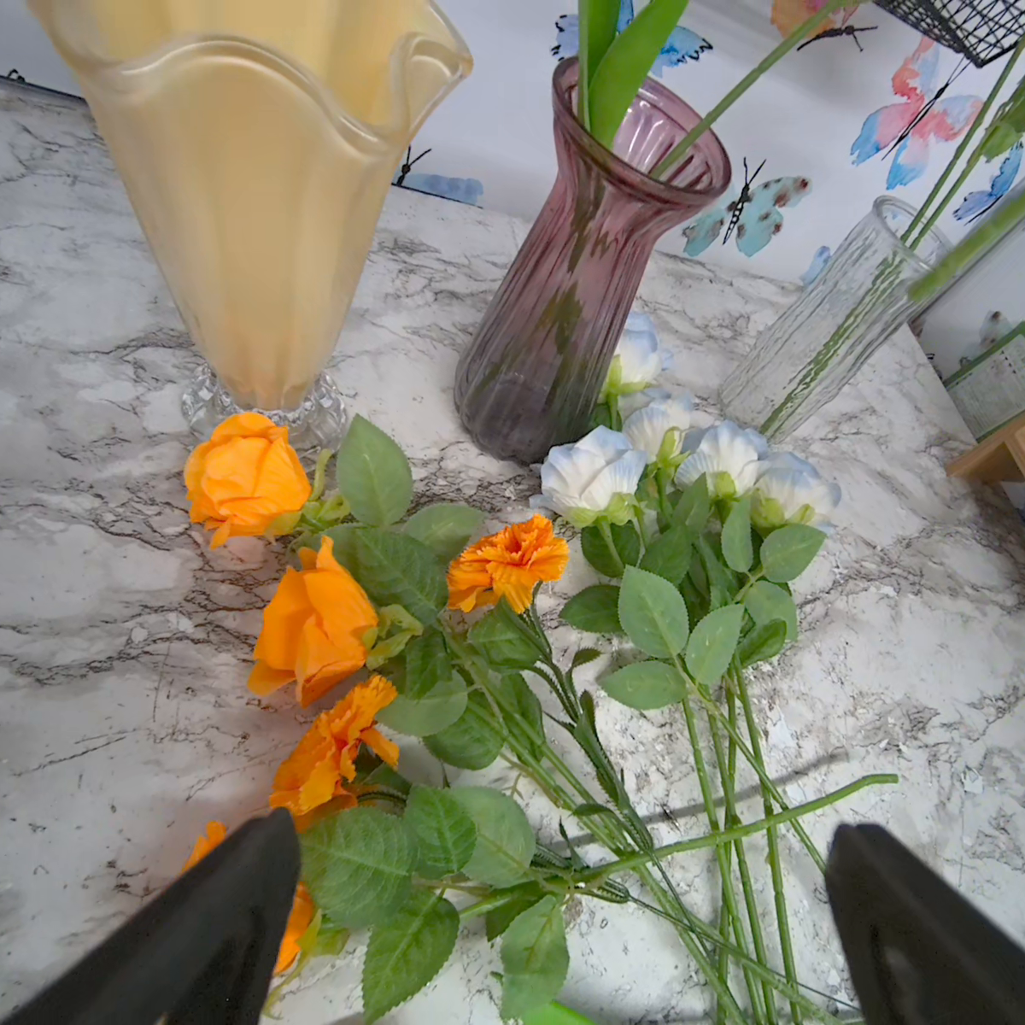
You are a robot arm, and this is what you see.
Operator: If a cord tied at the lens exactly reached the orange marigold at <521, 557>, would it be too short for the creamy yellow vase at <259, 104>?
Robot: no
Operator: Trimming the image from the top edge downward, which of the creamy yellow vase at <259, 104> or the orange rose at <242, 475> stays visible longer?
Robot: the orange rose
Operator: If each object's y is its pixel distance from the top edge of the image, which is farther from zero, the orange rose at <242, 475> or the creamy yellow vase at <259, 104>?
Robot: the orange rose
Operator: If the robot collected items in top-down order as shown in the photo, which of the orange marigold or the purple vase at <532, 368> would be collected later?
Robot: the orange marigold
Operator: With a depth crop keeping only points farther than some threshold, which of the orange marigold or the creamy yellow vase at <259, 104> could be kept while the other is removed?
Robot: the orange marigold
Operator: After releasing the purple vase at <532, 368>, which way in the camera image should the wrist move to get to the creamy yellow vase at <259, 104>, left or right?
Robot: left
